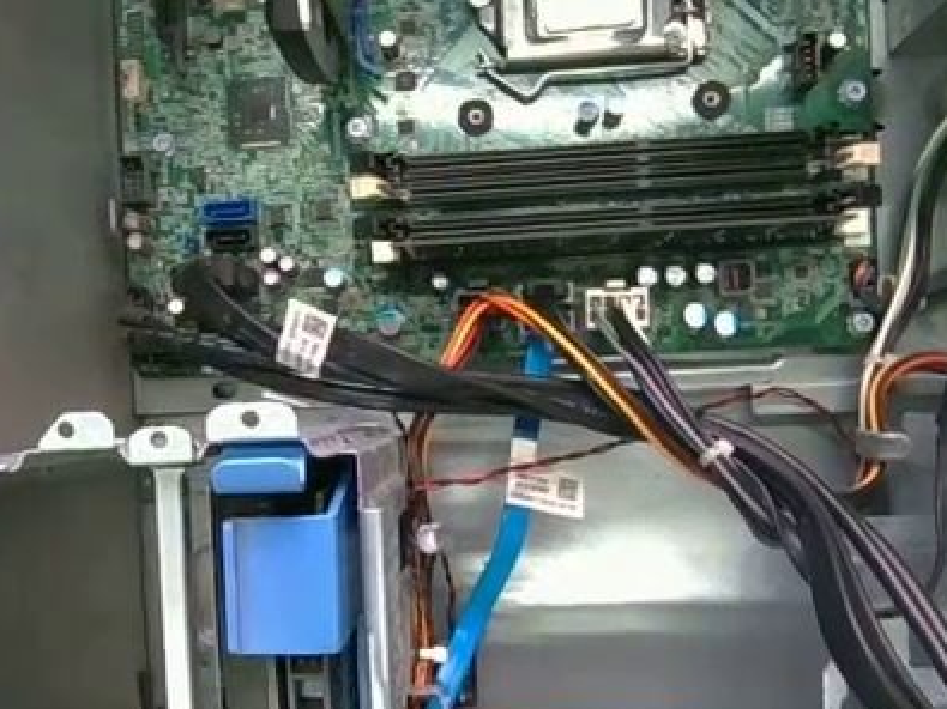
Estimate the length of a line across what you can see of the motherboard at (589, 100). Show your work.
Real size ≈ 24.7 cm
Edges: (121, 100), (873, 100)
Size in pixels = 873 - 121 = 752 px
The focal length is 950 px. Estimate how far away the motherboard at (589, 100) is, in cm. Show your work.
Depth = focal length * real size / size in pixels = 950 * 24.7 / 752 = 31.2 cm
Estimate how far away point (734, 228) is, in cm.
28.3
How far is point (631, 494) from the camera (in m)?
0.331
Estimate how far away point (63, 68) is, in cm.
28.4
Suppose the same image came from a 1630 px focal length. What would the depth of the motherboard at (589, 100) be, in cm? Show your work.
Depth = focal length * real size / size in pixels = 1630 * 24.7 / 752 = 53.5 cm
